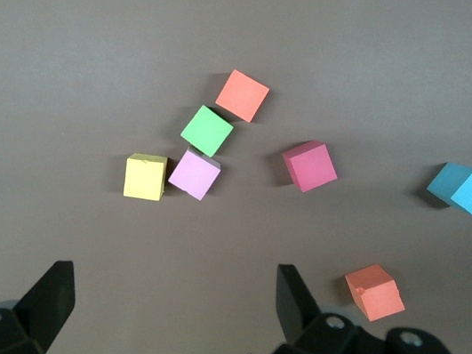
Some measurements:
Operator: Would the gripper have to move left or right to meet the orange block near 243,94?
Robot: right
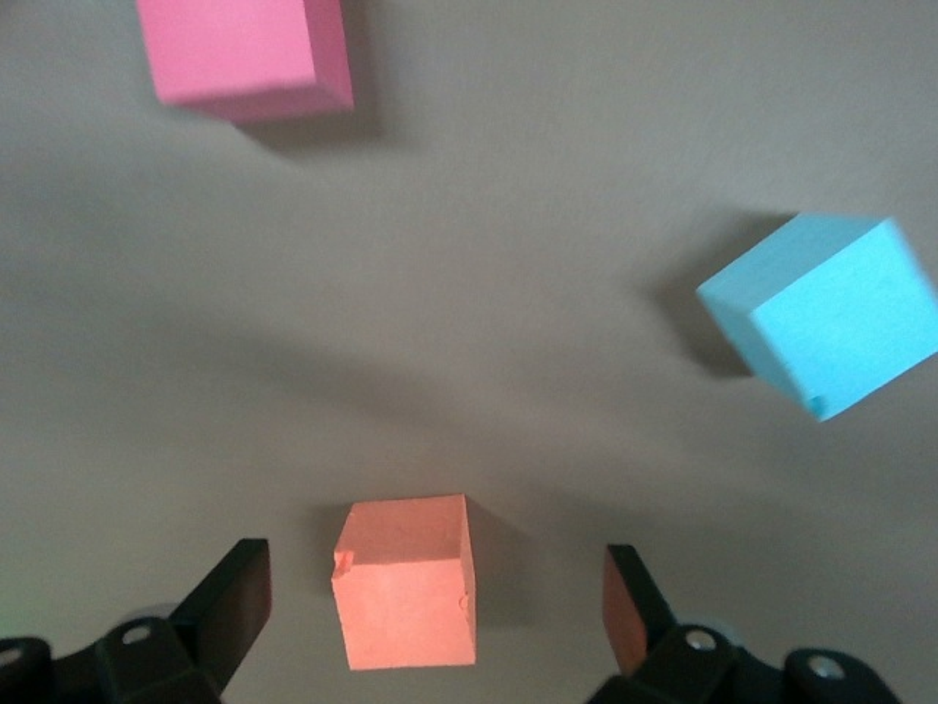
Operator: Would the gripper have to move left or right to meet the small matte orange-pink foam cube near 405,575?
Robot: left
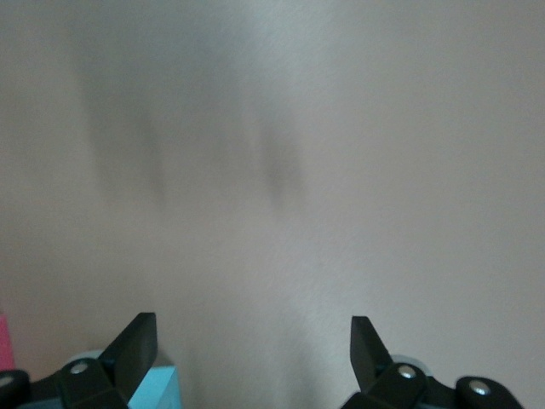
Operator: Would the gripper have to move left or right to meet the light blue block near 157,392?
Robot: left
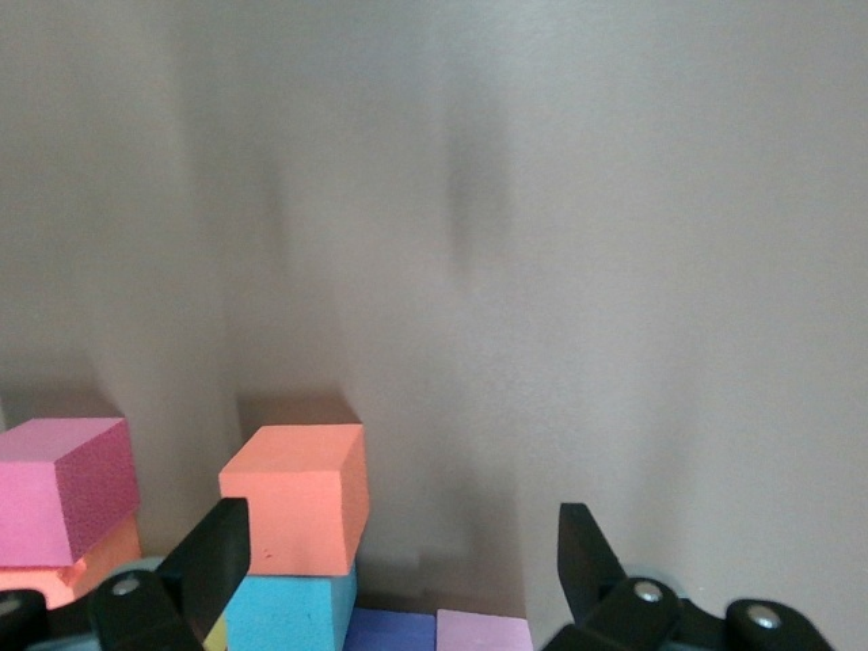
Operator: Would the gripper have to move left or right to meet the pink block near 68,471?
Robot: left
